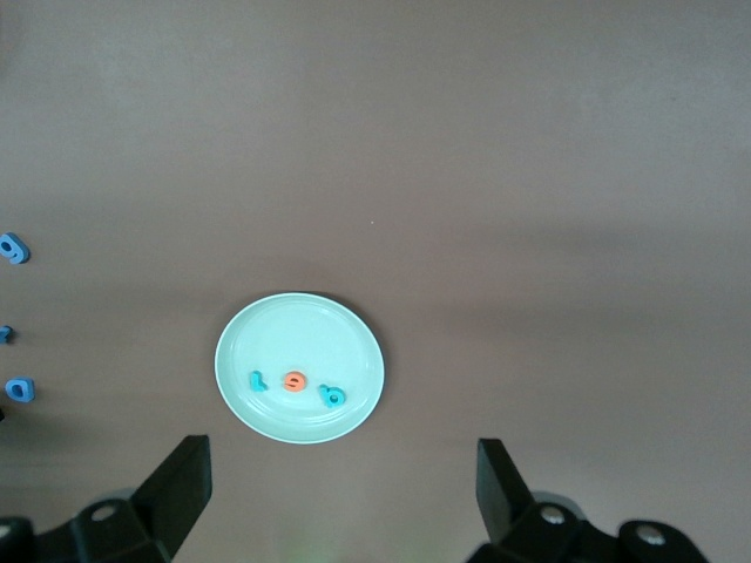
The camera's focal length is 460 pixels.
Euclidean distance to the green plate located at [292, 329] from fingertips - 38 cm
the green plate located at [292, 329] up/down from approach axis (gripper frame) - down by 4 cm
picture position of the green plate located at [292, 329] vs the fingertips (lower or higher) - higher
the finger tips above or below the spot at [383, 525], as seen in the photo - above
